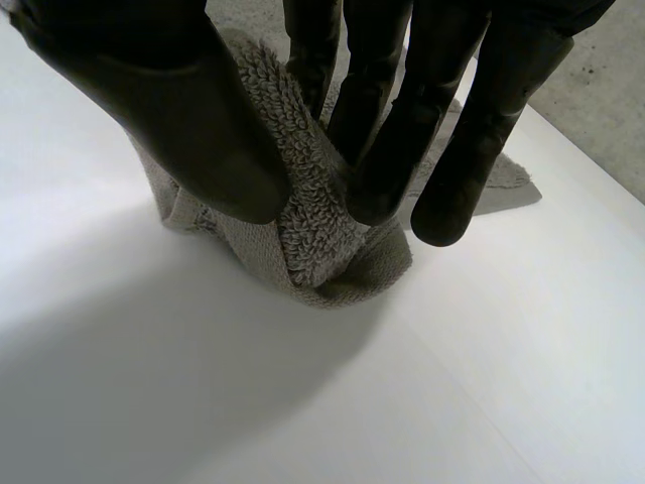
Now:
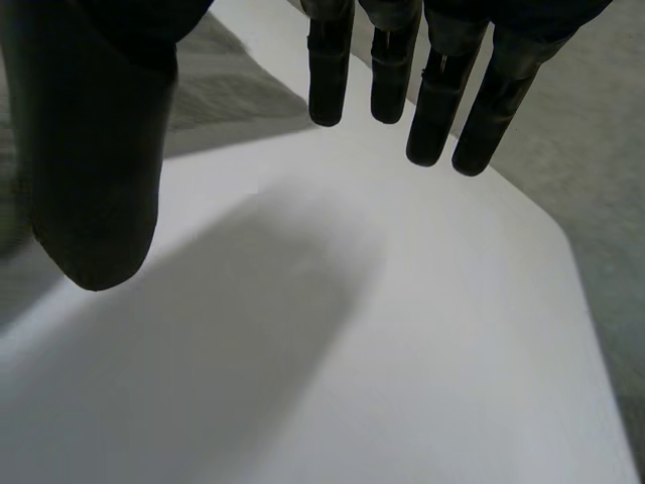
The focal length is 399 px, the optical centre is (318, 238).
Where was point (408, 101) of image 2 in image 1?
[606, 174]
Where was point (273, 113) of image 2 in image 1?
[496, 182]
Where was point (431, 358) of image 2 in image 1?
out of view
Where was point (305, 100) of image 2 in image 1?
[521, 169]
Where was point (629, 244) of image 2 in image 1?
out of view
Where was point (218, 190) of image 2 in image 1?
[461, 271]
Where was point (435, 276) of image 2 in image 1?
out of view
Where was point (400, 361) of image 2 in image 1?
out of view
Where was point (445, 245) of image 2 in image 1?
out of view
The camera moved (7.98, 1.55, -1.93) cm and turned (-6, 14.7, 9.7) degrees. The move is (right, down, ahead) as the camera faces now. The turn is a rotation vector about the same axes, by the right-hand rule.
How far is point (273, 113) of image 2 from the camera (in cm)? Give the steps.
Match in image 1: (496, 182)
Lens distortion: small
With the camera's turn undone = (496, 182) rotated by (6, -14.7, -9.7) degrees = (372, 125)
Disparity in x = 372 - 273 = 99 px
Pixels from centre = 372 - 318 = 54 px
Depth = (focal length * move right - pixels from centre * move ahead) / disparity = (399 * 7.98 - 54 * (-1.93)) / 99 = (3184.02 - (-104.22)) / 99 = 3288.24 / 99 = 33.2 cm
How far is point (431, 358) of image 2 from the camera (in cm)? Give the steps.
Match in image 1: out of view, so can't triangulate
Depth ~ 24.7 cm
